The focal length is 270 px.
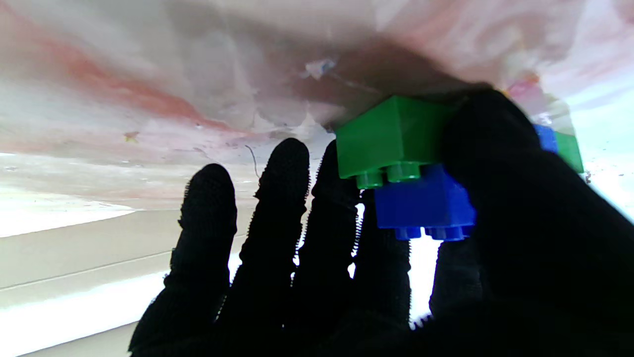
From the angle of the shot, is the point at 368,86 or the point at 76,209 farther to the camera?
the point at 76,209

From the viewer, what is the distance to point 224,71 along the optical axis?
6.3 cm

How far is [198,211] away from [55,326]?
1.161 feet

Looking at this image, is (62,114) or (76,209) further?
(76,209)

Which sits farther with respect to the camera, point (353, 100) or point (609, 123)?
point (609, 123)

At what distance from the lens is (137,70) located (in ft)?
0.198

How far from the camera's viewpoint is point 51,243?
321 millimetres

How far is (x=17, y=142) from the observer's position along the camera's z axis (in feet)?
0.319

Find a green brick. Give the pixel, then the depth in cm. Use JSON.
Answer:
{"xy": [391, 136], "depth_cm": 7.9}

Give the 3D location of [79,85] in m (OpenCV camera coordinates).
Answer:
(-0.055, -0.022, 0.065)

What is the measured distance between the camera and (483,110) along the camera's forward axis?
70mm

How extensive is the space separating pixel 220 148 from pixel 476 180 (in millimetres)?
97

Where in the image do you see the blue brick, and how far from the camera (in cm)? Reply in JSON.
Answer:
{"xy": [425, 203], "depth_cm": 8.2}

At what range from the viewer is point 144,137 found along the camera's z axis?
0.101 meters

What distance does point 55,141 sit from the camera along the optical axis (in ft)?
0.323

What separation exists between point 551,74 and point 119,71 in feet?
0.362

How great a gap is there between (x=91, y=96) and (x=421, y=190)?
0.096 m

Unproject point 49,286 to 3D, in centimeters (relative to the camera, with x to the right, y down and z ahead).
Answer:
(-30.0, 12.7, 30.9)

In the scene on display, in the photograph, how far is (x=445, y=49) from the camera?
0.060m
